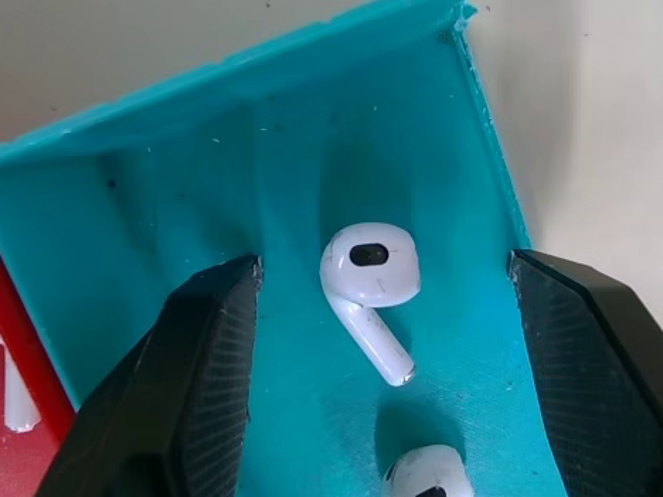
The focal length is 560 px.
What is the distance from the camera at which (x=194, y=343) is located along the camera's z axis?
0.07 meters

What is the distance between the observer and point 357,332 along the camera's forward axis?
0.11 m

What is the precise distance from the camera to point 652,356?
65mm

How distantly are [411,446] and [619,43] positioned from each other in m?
0.09

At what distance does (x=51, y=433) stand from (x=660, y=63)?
0.12 meters

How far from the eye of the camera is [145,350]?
2.90 inches

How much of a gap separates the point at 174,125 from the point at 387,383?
0.219 ft

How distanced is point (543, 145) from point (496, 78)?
0.02 m

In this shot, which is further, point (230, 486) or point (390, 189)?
point (390, 189)

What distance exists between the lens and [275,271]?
0.11 m

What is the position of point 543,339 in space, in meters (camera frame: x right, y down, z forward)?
(0.038, 0.016, 0.098)

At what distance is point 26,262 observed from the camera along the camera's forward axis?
8.2 centimetres

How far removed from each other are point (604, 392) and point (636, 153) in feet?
0.20

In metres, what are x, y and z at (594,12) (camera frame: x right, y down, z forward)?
(0.051, -0.046, 0.104)

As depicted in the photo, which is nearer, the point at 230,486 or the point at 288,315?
the point at 230,486

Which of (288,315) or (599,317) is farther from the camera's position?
(288,315)

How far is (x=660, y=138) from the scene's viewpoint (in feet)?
0.36

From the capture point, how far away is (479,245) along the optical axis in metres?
0.11

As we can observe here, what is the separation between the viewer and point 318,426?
0.12 meters

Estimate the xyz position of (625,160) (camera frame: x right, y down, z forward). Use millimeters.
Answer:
(60, -18, 110)
